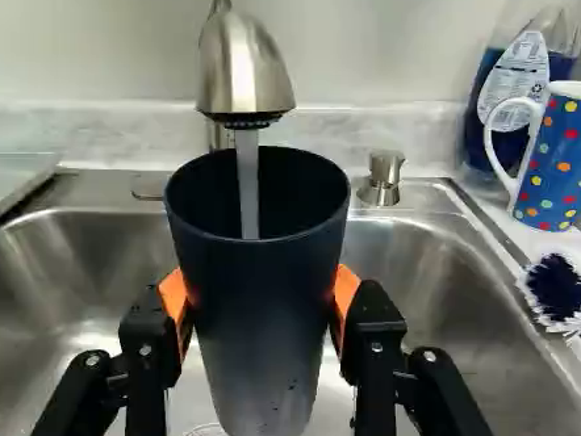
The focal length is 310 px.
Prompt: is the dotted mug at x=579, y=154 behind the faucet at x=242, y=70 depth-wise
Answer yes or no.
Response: Yes.

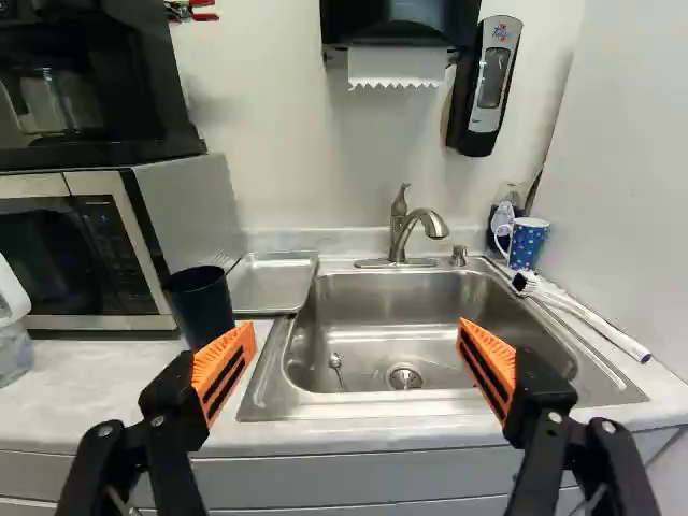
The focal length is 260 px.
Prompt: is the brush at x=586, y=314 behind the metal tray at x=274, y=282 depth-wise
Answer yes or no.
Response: No.

